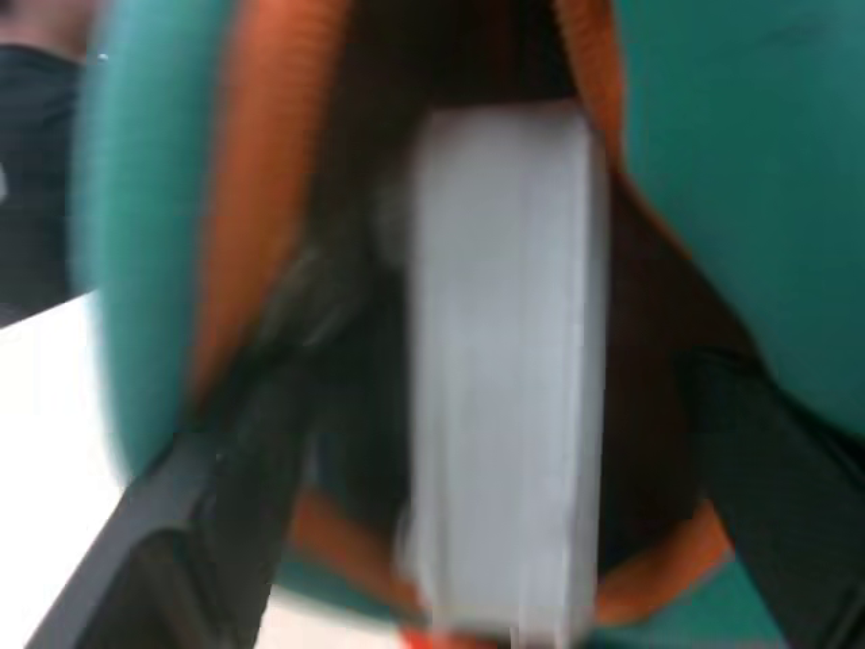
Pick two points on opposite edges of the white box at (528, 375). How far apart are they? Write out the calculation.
Physical size ~ 3.0 cm
Endpoints: (411, 374), (603, 376)
Size in pixels = sqrt((603 - 411)**2 + (376 - 374)**2) = 192 px
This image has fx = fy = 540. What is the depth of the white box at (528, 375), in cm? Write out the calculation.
Distance = focal length * physical size / size in pixels = 540 * 3.0 / 192 = 8.4 cm
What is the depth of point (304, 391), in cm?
8.8
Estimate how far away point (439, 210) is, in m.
0.081
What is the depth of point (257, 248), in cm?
6.5
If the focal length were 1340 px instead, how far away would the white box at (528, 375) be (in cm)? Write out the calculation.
Distance = focal length * physical size / size in pixels = 1340 * 3.0 / 192 = 20.9 cm
